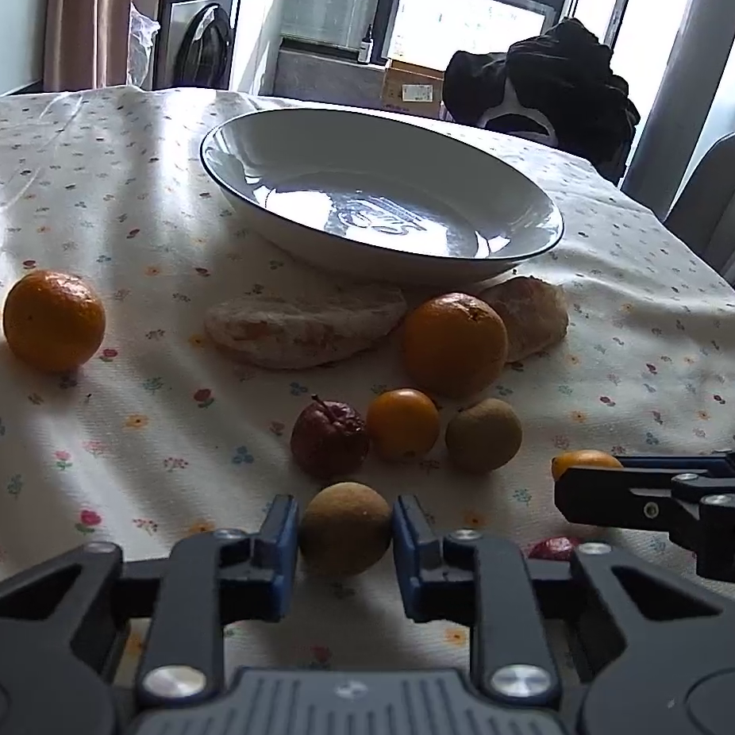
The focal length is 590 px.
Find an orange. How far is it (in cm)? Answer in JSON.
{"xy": [53, 317], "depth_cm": 18.6}
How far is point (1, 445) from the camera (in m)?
0.167
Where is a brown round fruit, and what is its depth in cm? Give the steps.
Position in the image: (485, 435)
Edges: (449, 454), (518, 420)
Size in pixels = √((518 - 449)² + (454 - 420)²) = 77 px
Actual size ≈ 2.7 cm
Distance = focal length · actual size / size in pixels = 590 · 2.7 / 77 = 20.7 cm
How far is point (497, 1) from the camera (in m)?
2.365
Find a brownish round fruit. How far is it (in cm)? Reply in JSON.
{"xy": [344, 528], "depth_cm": 14.2}
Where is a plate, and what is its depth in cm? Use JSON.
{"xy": [362, 195], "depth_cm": 36.0}
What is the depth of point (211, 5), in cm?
160.8
